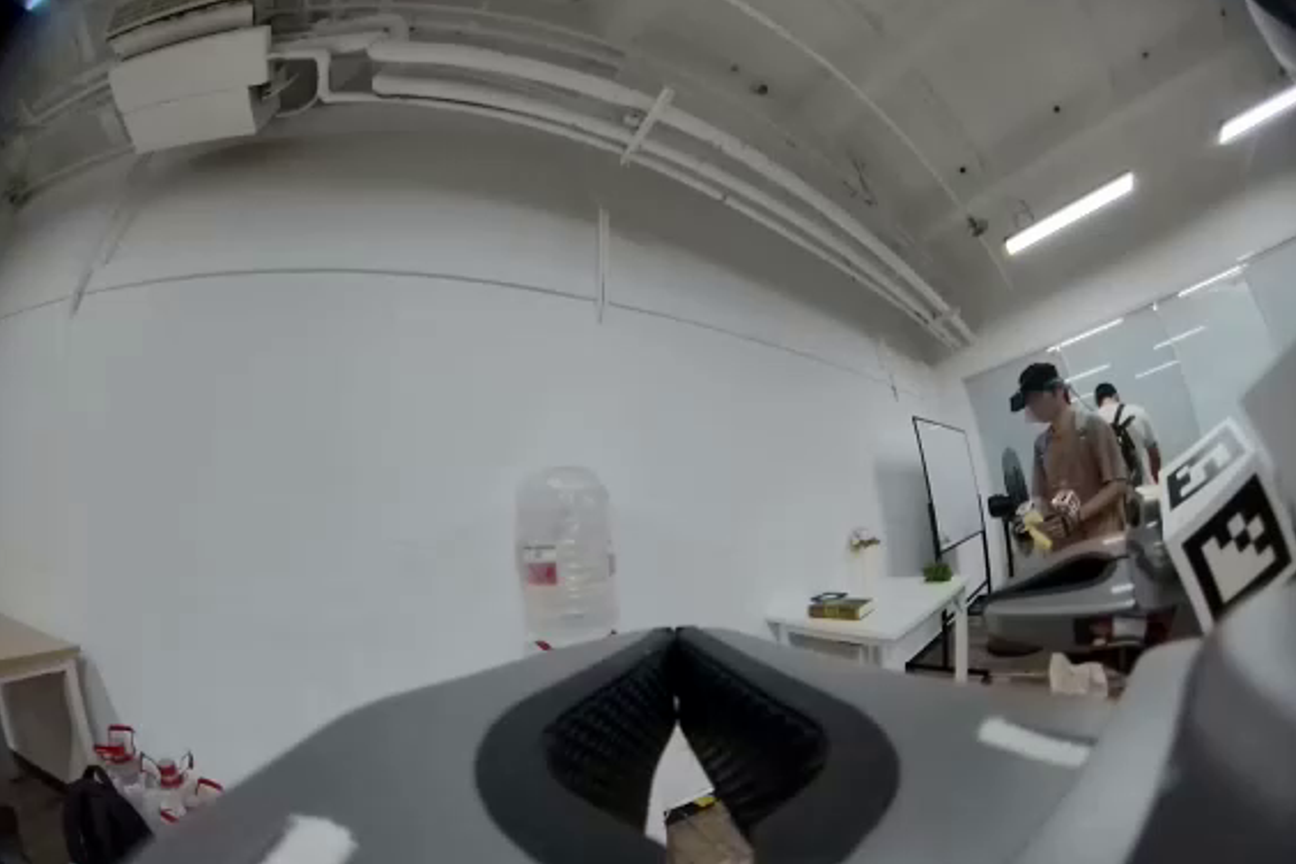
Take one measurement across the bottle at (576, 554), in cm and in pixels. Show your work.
Real span ≈ 25.7 cm
Opposite edges: (517, 561), (613, 551)
Span in pixels = √((613 − 517)² + (561 − 551)²) = 97 px
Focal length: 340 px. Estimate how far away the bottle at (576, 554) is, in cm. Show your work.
Distance from the camera = focal length × real span / span in pixels = 340 × 25.7 / 97 = 90.1 cm
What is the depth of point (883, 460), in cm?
214.3
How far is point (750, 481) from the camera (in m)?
1.506
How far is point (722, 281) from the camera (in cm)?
176.6
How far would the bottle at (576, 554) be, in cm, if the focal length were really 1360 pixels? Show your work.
Distance from the camera = focal length × real span / span in pixels = 1360 × 25.7 / 97 = 360.3 cm
